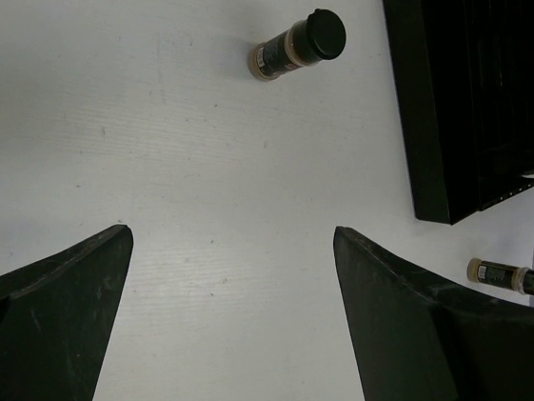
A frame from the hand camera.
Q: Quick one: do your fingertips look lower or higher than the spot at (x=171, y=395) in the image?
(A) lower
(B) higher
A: B
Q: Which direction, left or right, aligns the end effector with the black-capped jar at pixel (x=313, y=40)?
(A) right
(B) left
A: A
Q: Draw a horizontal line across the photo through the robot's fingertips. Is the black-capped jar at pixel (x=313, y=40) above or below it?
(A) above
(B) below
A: A
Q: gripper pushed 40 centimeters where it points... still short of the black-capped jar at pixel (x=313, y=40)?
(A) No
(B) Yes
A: A
